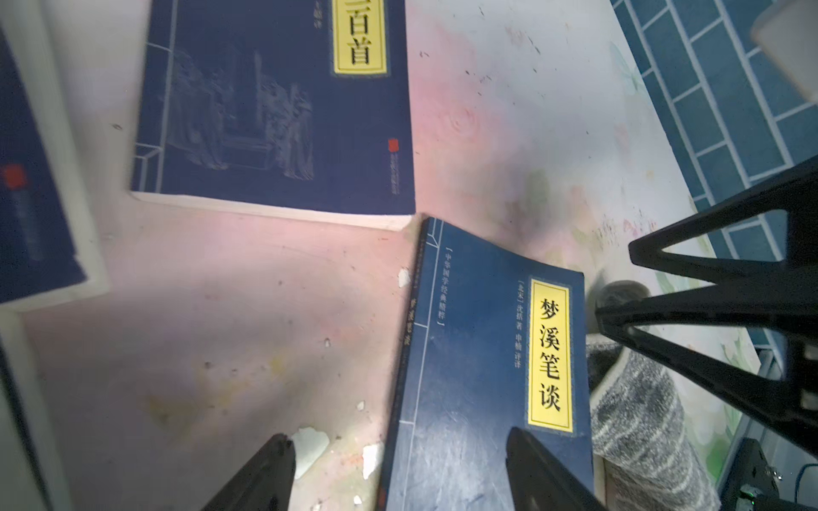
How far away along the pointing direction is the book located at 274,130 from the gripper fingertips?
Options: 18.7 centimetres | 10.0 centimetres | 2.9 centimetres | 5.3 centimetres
10.0 centimetres
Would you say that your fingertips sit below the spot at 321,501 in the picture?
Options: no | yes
no
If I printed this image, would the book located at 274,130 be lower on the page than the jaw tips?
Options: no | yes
no
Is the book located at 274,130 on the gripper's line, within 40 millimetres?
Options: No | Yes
No
